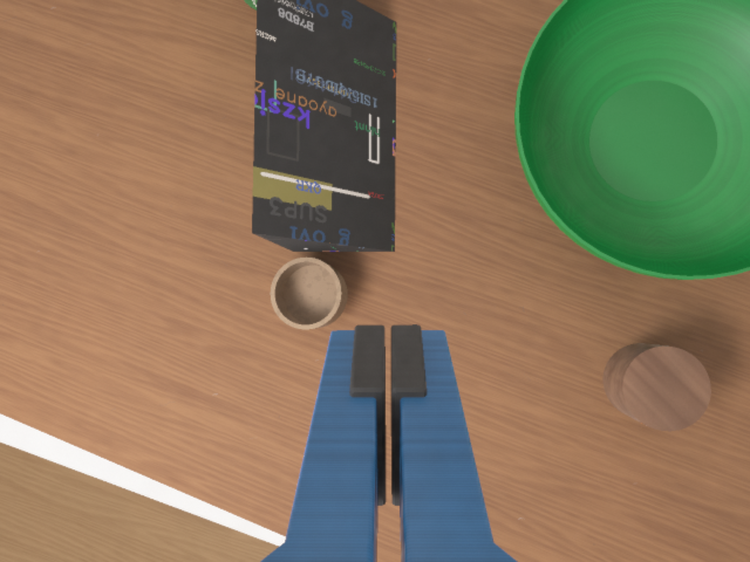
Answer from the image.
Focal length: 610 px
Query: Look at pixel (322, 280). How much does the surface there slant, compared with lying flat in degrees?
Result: 0°
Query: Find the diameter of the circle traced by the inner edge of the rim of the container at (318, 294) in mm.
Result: 34 millimetres
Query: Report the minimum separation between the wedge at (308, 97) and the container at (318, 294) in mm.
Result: 6 millimetres
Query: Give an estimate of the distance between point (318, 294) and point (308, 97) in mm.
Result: 108 millimetres
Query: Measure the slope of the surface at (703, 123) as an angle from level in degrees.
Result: 0°
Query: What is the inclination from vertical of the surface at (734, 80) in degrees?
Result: 61°
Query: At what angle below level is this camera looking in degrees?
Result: 83°
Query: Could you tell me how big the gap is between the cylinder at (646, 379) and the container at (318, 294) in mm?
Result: 147 millimetres
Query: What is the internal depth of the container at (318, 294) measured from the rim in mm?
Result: 19 millimetres
